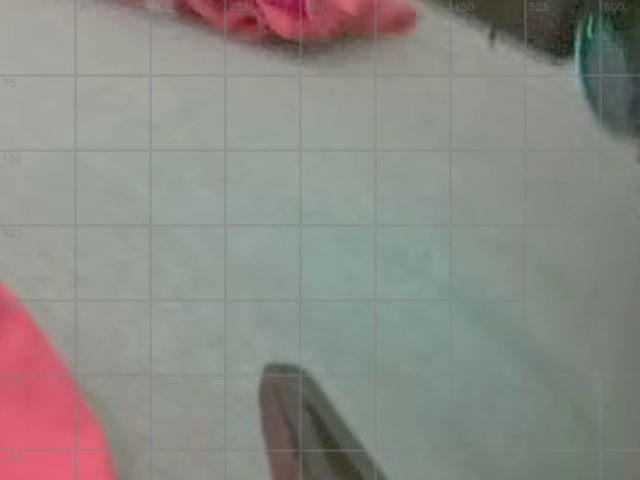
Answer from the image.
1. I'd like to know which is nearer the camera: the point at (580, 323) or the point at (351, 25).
point at (580, 323)
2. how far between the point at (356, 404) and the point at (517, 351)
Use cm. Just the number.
6.8
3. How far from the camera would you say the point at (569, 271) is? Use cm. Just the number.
32.3
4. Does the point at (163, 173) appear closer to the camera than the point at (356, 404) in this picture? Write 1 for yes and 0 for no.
0
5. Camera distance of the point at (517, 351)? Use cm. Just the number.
27.9
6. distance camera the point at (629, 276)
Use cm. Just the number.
33.1
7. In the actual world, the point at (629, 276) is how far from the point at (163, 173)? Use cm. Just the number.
17.2
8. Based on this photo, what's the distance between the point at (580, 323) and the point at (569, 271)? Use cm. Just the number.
2.8
